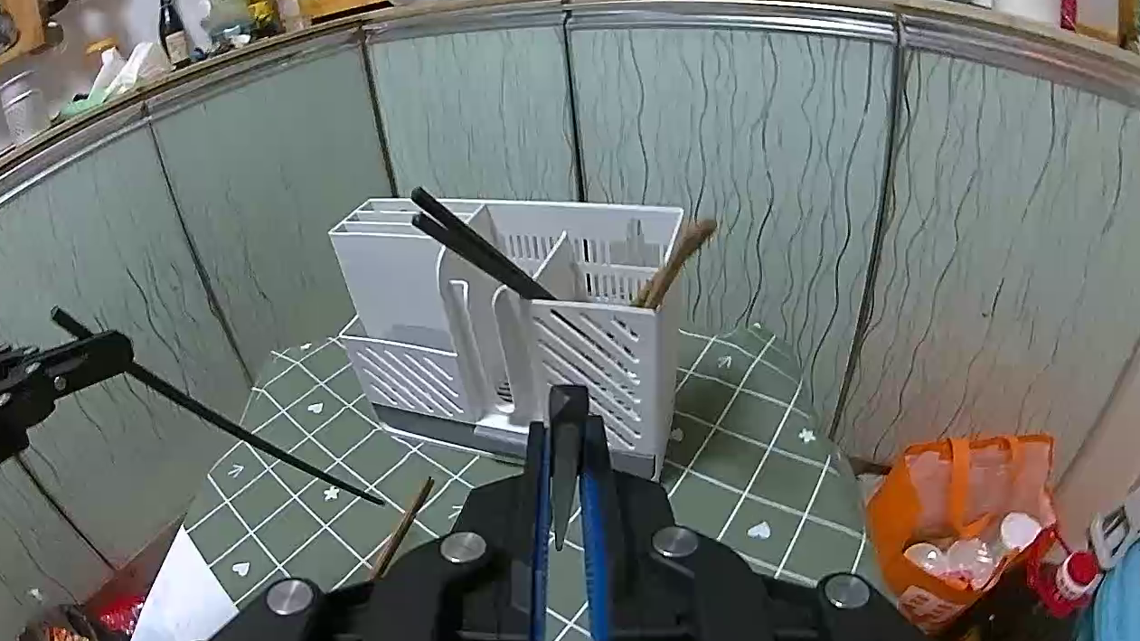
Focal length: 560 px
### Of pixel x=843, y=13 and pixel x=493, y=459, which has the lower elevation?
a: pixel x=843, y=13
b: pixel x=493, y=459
b: pixel x=493, y=459

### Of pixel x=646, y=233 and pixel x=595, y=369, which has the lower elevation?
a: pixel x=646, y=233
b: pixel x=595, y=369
b: pixel x=595, y=369

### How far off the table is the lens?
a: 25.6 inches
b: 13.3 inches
b: 13.3 inches

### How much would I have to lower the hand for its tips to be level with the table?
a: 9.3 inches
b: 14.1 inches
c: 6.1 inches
a: 9.3 inches

